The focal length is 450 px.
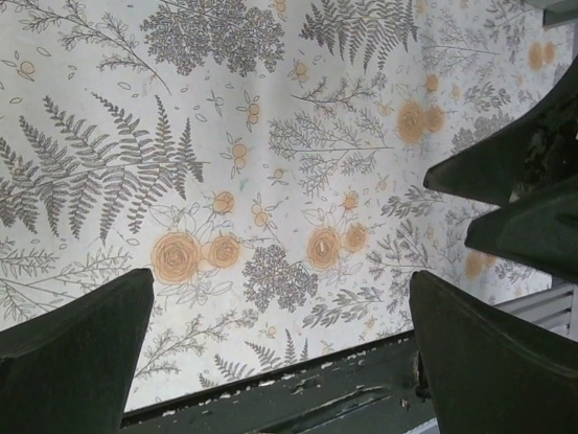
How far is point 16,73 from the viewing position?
0.271m

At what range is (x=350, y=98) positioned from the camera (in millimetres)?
430

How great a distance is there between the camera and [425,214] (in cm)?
51.5

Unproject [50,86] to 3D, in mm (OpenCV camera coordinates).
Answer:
(-151, -83, 282)

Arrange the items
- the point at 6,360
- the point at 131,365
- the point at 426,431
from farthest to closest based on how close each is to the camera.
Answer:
the point at 426,431 > the point at 131,365 > the point at 6,360

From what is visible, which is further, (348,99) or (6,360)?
(348,99)

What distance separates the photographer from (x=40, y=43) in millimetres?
277

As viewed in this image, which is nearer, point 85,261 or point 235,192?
point 85,261

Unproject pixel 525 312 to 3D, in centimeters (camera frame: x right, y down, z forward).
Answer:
(36.0, 14.5, 67.8)

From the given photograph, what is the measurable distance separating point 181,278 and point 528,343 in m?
0.293

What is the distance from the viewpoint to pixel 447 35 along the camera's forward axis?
1.660ft

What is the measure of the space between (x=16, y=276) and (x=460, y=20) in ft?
1.680

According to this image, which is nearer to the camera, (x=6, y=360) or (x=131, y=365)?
(x=6, y=360)

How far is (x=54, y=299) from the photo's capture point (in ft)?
0.971

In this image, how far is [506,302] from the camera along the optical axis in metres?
0.645

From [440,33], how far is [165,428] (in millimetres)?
480

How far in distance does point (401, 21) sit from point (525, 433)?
0.456 meters

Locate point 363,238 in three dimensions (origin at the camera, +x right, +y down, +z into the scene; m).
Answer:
(0.076, 0.023, 0.459)

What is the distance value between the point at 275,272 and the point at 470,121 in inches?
12.68

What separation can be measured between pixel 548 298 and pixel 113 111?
70.8cm

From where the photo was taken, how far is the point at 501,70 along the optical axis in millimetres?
577

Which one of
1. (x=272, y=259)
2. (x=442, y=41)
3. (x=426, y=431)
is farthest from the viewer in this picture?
(x=426, y=431)

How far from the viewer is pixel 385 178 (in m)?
0.470
